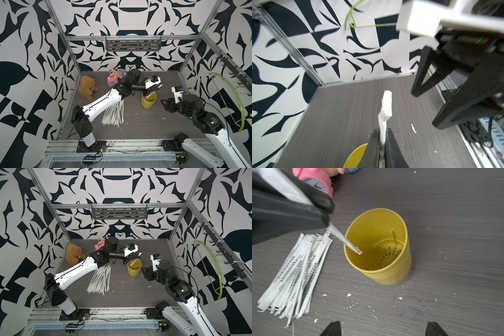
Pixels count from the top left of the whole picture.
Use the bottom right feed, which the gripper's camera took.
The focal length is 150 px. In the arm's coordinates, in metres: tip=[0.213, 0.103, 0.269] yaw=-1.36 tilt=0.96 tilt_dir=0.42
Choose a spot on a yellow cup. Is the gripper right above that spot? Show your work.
Yellow cup: pixel (384, 269)
Where the gripper would land: (420, 326)
Offset right in the picture ≈ -0.035 m
Offset up in the picture ≈ 0.073 m
Picture right, in the arm's axes = (cos(yaw), sin(yaw)) = (cos(-1.36), sin(-1.36)) = (0.209, -0.978)
Picture up, in the arm's axes = (-sin(yaw), cos(yaw)) = (0.978, 0.209)
Move = offset right × picture right + offset up × picture up = -0.035 × (0.209, -0.978) + 0.073 × (0.978, 0.209) = (0.064, 0.049) m
Goal = tip + move = (0.213, 0.103) + (0.064, 0.049) = (0.277, 0.152) m
Length of the move = √(0.064² + 0.049²) = 0.081 m
Lined up (within 0.02 m)? 0.081 ≥ 0.02, so no
